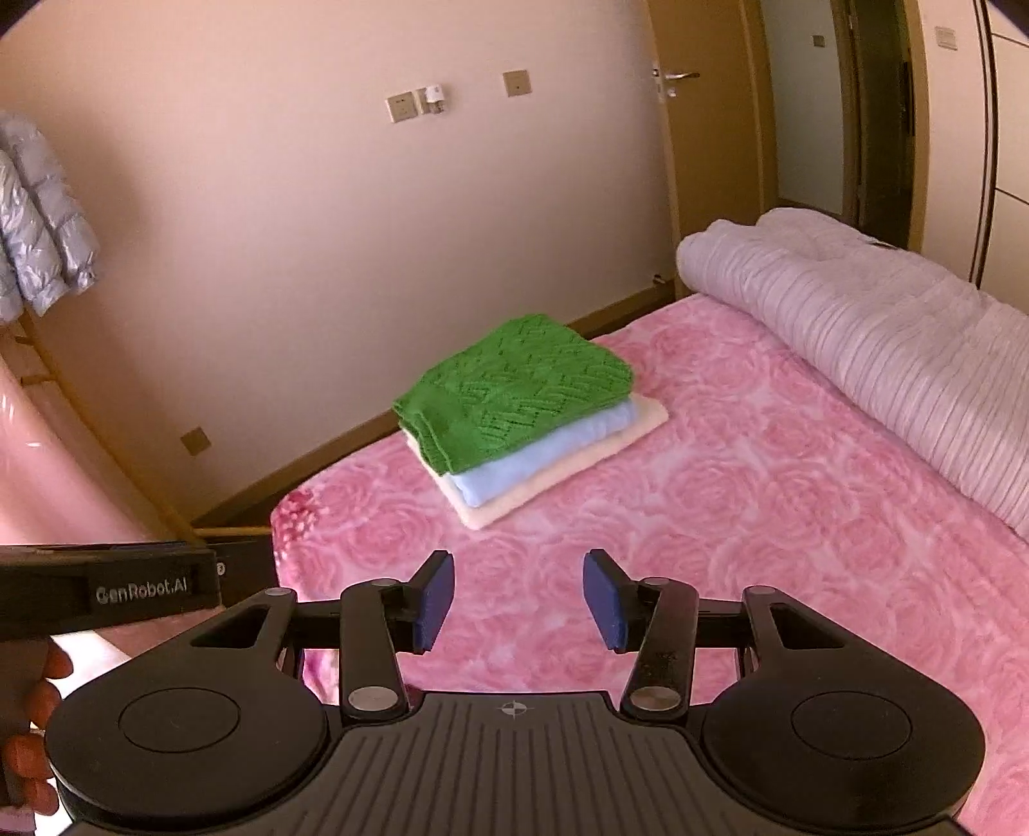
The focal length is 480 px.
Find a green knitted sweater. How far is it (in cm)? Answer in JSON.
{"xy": [530, 379], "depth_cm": 60.6}
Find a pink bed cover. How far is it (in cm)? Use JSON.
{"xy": [766, 480], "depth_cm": 56.2}
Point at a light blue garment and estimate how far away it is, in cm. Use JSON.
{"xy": [483, 483], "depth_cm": 57.2}
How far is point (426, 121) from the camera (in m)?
1.127
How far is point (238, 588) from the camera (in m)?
1.274
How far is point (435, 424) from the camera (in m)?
0.579
